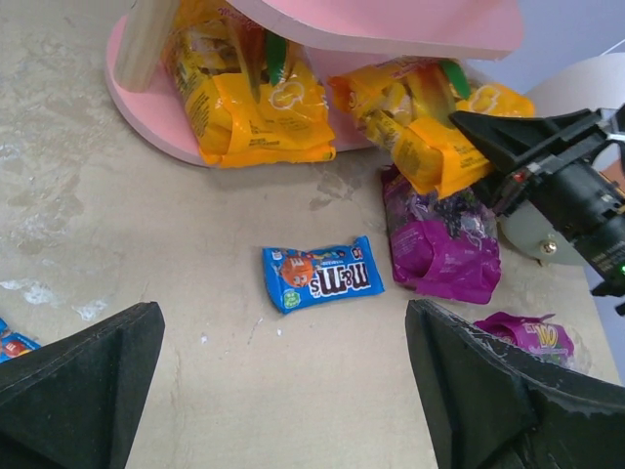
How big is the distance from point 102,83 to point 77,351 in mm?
351

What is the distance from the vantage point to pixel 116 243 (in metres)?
0.331

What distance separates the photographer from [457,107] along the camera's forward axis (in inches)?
16.05

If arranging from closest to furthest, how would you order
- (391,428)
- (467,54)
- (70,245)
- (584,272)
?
(70,245)
(467,54)
(391,428)
(584,272)

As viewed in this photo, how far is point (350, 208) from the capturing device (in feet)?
1.592

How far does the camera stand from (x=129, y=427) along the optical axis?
0.388 feet

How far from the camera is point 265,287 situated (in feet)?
1.277

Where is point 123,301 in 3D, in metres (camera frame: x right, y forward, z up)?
(-0.145, 0.319, -0.051)

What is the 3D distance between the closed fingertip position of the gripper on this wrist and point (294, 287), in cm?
24.2

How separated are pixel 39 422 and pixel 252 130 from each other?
280 mm

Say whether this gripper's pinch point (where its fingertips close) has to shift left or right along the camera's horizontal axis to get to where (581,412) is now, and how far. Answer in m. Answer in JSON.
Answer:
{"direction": "right", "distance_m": 0.047}

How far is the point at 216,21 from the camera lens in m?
0.346

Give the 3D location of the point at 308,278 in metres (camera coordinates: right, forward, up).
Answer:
(-0.004, 0.397, -0.042)

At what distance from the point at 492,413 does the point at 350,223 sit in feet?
1.302

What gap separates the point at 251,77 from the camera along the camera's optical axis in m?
0.357

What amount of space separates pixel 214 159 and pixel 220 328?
14.3 centimetres

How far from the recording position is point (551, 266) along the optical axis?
2.256 ft

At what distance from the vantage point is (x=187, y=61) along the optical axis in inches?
13.32

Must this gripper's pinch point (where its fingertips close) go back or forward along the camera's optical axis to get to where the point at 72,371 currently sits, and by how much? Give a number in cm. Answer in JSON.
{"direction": "back", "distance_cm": 5.9}

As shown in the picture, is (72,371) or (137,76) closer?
(72,371)

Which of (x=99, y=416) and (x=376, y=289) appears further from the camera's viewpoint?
(x=376, y=289)

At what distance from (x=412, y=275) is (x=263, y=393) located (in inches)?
8.28

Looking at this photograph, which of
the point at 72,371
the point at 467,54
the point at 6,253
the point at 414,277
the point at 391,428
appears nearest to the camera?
the point at 72,371

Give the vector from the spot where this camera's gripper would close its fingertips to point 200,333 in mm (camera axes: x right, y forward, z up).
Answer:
(-82, 194, -55)

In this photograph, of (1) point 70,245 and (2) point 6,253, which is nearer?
(2) point 6,253

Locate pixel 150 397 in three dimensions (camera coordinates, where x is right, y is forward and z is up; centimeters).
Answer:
(-11.9, 30.5, -12.0)

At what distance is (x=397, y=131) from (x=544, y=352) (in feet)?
1.041
